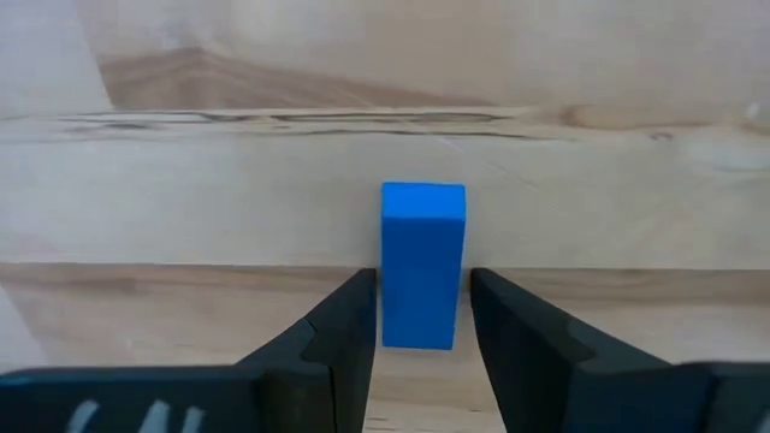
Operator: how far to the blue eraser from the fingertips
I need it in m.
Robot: 0.013 m.
